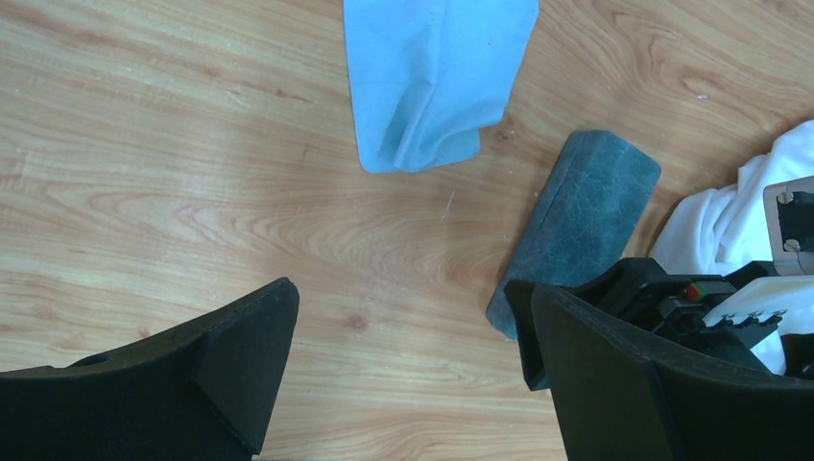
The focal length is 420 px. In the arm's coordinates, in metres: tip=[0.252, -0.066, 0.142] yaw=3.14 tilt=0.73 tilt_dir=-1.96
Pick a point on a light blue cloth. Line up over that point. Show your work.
Light blue cloth: at (436, 50)
Where the gripper would land: (350, 222)
Gap right in the image ≈ 0.054 m
Gap up in the image ≈ 0.109 m
Image right, in the arm's axes = (cos(yaw), sin(yaw)) = (cos(3.14), sin(3.14)) = (-1.000, 0.002)
Image up, in the arm's axes = (-sin(yaw), cos(yaw)) = (-0.002, -1.000)
Move = gap right × image right + gap up × image up = 0.054 × (-1.000, 0.002) + 0.109 × (-0.002, -1.000) = (-0.054, -0.109) m
Target = tip + move = (0.252, -0.066) + (-0.054, -0.109) = (0.198, -0.175) m
Distance to move = √((-0.054)² + (-0.109)²) = 0.122 m
Lined up to begin with (within 0.02 m)? 0.122 ≥ 0.02, so no
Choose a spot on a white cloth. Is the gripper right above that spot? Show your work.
White cloth: at (713, 239)
Where the gripper would land: (350, 222)
Gap right in the image ≈ 0.281 m
Gap up in the image ≈ -0.019 m
Image right, in the arm's axes = (cos(yaw), sin(yaw)) = (cos(3.14), sin(3.14)) = (-1.000, 0.002)
Image up, in the arm's axes = (-sin(yaw), cos(yaw)) = (-0.002, -1.000)
Move = gap right × image right + gap up × image up = 0.281 × (-1.000, 0.002) + (-0.019) × (-0.002, -1.000) = (-0.281, 0.020) m
Target = tip + move = (0.252, -0.066) + (-0.281, 0.020) = (-0.029, -0.046) m
Distance to move = √((-0.281)² + 0.020²) = 0.282 m
Lined up (within 0.02 m)? 0.282 ≥ 0.02, so no
